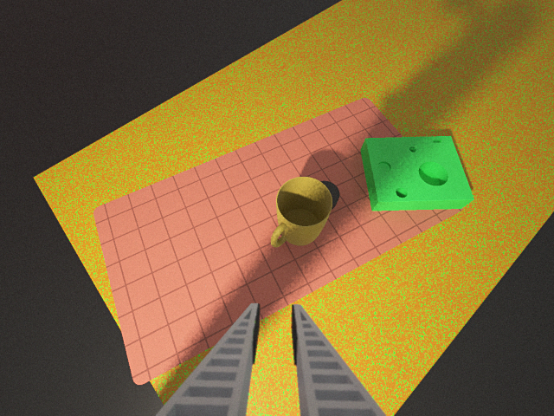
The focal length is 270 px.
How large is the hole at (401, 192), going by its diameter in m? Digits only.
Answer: 0.019
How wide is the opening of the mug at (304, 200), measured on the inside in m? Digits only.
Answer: 0.076
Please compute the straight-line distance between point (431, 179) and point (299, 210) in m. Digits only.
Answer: 0.250
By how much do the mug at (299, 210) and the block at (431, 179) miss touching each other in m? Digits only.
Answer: 0.094
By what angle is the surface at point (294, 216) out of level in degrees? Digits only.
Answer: 0
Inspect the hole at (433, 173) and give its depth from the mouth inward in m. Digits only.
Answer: 0.028
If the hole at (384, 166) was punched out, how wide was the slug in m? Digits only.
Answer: 0.022
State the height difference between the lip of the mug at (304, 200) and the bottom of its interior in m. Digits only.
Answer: 0.098
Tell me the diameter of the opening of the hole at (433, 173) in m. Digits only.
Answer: 0.050
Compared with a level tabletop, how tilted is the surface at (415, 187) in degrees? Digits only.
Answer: 0
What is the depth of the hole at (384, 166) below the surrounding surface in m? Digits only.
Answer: 0.005
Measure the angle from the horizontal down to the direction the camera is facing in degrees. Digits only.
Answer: 65
